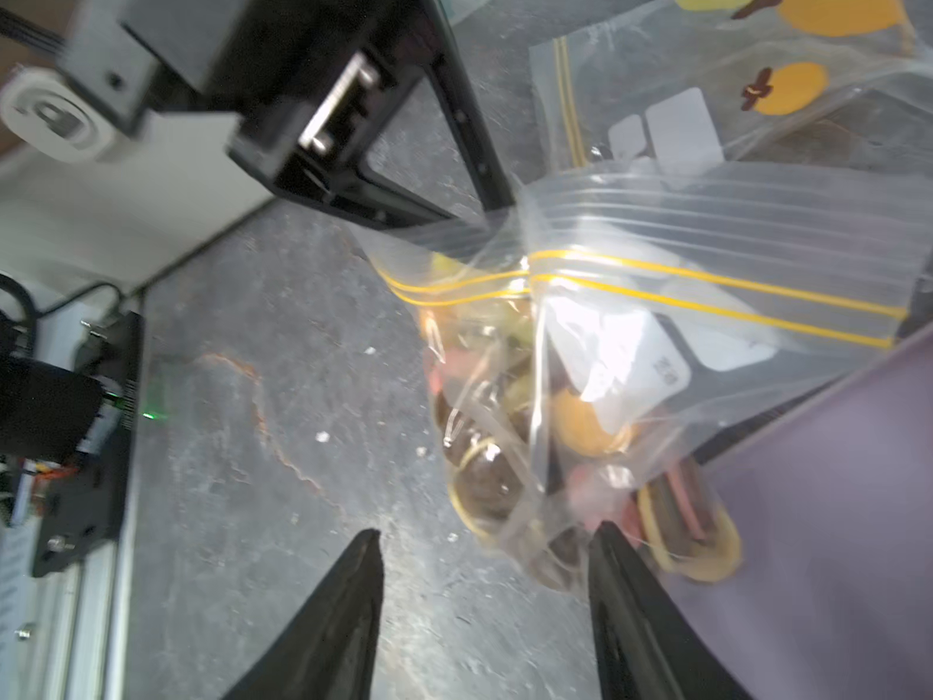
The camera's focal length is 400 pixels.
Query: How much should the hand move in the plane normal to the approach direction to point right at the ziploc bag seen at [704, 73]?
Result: Move the gripper 124 mm right and 110 mm up.
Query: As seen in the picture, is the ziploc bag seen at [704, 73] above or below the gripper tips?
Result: The ziploc bag seen at [704, 73] appears above the gripper tips in the picture.
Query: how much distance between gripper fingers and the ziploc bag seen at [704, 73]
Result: I estimate 259 mm.
